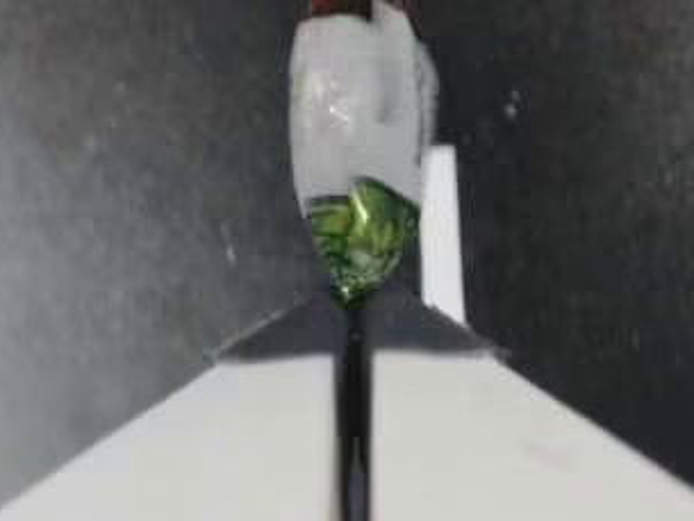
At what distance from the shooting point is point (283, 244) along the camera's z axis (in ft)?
1.156

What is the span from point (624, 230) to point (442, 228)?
4.3 centimetres

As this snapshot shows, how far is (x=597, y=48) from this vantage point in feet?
1.180

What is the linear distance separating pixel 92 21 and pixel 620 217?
0.140 metres

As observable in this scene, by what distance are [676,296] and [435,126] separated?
0.234 ft

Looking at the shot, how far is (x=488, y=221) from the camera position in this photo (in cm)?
35.1

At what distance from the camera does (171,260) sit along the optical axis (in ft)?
1.157

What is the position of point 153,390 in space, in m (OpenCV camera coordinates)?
(-0.046, 0.031, 0.345)

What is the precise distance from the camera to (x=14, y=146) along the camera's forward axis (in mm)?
362

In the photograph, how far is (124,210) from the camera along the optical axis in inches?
14.03

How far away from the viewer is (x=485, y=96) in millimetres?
358

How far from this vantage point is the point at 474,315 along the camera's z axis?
346mm

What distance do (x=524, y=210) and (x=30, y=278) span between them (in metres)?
0.121

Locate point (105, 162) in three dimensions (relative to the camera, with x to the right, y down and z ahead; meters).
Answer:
(-0.059, -0.024, 0.359)

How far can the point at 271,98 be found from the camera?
14.22 inches

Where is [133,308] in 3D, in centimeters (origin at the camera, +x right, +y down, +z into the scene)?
(-5.2, 1.2, 35.0)

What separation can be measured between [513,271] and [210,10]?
101mm

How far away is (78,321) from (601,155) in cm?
13.3
